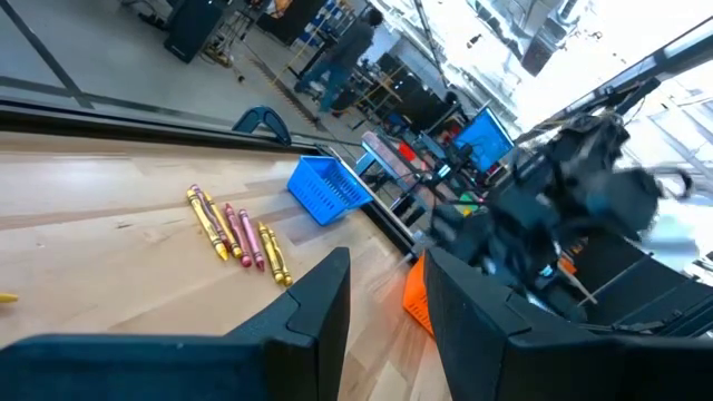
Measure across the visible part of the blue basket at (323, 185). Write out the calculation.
Real size ≈ 10.7 cm
Edge pixels: (300, 159), (347, 212)
Size in pixels = √((347 - 300)² + (212 - 159)²) = 71 px
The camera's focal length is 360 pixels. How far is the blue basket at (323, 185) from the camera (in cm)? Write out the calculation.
Distance = focal length · real size / size in pixels = 360 · 10.7 / 71 = 54.3 cm
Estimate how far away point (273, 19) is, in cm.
467.0
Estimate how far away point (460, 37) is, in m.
4.123
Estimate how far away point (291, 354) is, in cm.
4.1
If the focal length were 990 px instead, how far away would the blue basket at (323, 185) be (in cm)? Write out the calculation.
Distance = focal length · real size / size in pixels = 990 · 10.7 / 71 = 149.2 cm
